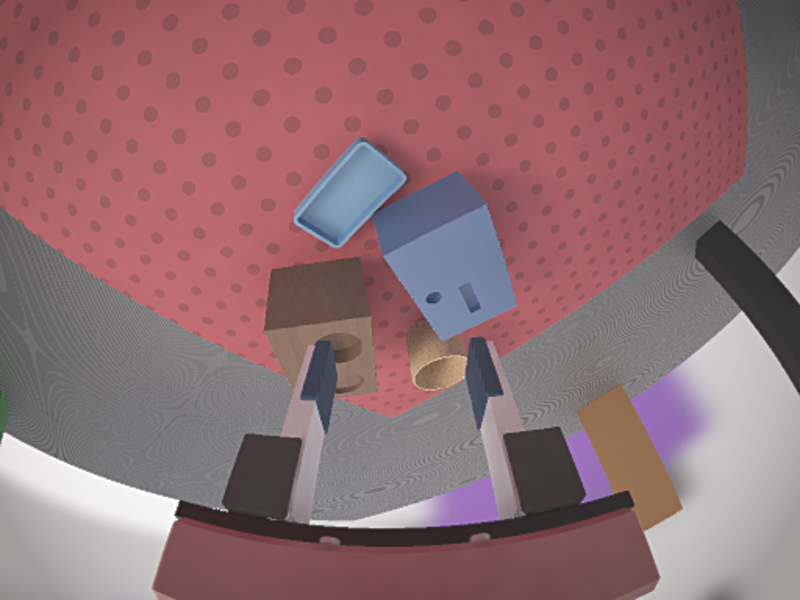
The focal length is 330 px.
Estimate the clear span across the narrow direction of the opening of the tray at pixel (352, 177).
3.4cm
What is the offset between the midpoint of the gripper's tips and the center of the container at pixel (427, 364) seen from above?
15.3cm
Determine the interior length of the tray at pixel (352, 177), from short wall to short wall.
6.4cm
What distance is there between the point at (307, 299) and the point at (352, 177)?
8.3cm
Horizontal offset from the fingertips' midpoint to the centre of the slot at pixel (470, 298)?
8.1cm
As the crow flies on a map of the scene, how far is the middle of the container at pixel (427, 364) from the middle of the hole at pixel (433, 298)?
10.0cm
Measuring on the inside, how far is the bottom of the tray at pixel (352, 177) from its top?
0.8cm
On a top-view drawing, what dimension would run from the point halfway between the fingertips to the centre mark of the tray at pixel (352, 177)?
1.8cm
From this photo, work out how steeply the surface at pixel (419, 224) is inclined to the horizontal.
90 deg
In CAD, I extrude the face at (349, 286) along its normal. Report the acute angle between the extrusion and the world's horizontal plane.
0 deg
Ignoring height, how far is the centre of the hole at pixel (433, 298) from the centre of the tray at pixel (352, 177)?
7.5cm
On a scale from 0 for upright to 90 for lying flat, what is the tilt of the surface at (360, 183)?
90 deg
